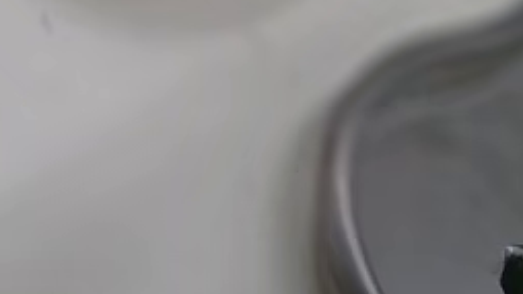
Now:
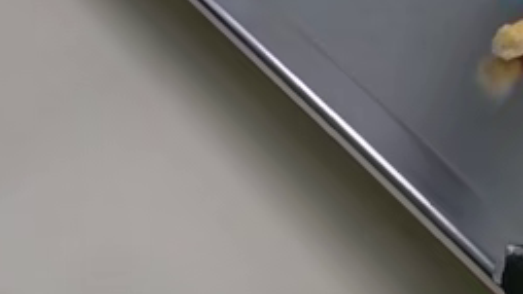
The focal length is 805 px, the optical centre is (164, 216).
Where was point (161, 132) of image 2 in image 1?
out of view
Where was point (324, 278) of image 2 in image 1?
out of view
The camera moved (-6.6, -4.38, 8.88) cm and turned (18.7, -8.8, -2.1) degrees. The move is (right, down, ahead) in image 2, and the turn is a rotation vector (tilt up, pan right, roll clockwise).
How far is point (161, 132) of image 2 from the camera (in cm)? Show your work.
Same point in image 1: out of view, so can't triangulate
Depth: about 15.4 cm
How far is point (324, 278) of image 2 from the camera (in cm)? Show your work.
Same point in image 1: out of view, so can't triangulate
Depth: about 13.5 cm
